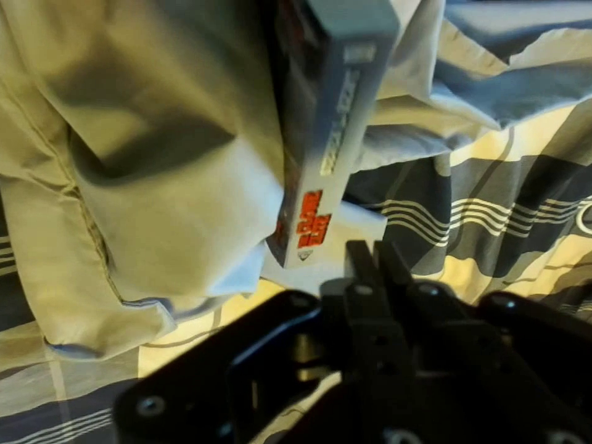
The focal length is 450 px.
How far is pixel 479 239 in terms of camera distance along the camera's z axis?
0.54 m

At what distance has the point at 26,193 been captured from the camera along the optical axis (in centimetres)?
24.8

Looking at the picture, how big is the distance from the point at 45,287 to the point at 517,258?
52.2 centimetres

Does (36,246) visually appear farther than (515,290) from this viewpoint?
No

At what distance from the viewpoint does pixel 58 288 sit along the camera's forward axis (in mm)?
296

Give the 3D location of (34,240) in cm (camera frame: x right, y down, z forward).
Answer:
(-15.7, 1.1, 26.9)

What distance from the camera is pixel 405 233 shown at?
0.46 meters

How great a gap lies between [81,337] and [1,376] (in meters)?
0.12

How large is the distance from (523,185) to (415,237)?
146mm

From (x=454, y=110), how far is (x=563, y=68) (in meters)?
0.11

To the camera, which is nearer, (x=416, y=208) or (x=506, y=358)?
(x=506, y=358)

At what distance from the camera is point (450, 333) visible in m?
0.10

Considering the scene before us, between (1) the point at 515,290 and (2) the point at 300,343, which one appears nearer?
(2) the point at 300,343

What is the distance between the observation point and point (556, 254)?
698 mm

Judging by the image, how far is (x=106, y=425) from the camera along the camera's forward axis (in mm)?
78

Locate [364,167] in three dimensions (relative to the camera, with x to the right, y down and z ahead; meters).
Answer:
(0.053, -0.042, 0.352)

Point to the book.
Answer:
[333,130]

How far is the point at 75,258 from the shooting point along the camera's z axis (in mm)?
288
